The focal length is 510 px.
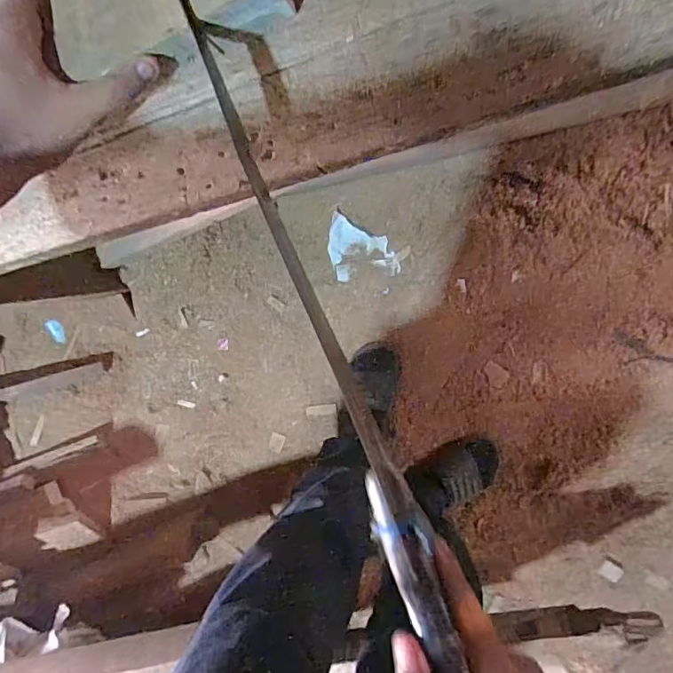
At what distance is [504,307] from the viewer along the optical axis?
105.9 centimetres

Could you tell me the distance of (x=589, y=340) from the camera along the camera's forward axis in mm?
1031

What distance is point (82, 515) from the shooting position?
107.0cm

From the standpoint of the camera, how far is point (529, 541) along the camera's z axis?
3.507 ft

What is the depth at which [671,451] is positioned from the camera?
101.6 centimetres

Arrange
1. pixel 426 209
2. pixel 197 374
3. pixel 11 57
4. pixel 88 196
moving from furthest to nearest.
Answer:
pixel 197 374 > pixel 426 209 > pixel 88 196 > pixel 11 57

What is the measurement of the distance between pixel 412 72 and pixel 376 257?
750 mm

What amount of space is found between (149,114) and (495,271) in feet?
2.73

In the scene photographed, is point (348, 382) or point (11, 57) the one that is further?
point (348, 382)

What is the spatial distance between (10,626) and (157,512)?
31.0 cm

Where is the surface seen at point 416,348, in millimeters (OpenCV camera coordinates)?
(171, 25, 1093)

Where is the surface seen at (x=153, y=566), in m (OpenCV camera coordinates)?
(-0.393, 0.494, 1.102)

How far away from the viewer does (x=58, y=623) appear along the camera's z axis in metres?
0.90

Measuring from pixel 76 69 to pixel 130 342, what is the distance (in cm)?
86.0

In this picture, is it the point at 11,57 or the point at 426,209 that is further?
the point at 426,209

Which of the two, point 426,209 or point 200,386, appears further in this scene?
point 200,386

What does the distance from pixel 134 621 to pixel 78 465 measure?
0.34 meters

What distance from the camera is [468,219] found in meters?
1.01

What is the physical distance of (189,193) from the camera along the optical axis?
348 mm

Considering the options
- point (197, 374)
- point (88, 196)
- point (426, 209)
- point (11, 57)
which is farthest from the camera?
point (197, 374)

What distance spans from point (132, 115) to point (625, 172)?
896 millimetres

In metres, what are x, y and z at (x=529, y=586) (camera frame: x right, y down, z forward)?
(0.401, 0.519, 1.068)

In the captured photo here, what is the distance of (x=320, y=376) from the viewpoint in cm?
111.4
